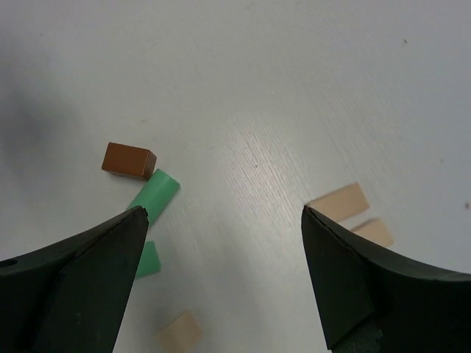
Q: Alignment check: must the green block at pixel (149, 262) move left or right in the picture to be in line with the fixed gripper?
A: Right.
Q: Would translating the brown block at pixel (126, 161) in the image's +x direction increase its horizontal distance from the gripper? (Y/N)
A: N.
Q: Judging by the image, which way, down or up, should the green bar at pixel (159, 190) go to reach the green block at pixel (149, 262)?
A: Down.
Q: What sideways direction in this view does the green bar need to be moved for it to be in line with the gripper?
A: Right.
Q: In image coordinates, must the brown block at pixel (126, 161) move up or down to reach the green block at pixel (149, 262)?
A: Down.
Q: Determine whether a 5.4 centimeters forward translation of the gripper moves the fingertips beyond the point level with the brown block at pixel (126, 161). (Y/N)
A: N.
